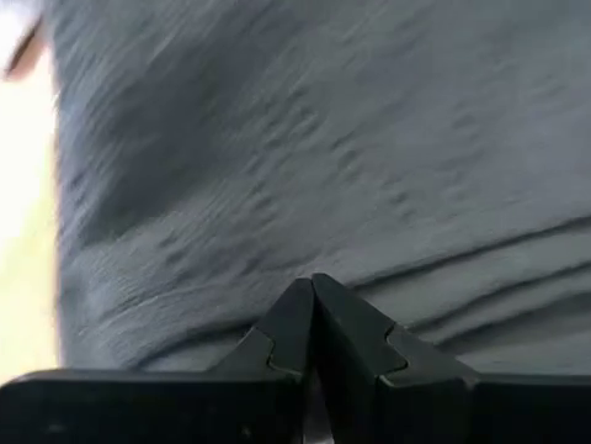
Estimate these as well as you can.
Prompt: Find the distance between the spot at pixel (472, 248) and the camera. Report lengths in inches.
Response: 5.6 in

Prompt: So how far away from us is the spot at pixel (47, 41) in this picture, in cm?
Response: 15.1 cm

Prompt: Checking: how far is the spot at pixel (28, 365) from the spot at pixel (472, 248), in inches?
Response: 6.1 in

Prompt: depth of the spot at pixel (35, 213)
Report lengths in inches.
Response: 5.4 in

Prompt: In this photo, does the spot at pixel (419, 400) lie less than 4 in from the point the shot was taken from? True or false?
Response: true

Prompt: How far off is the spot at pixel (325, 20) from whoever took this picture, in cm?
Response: 15.7 cm

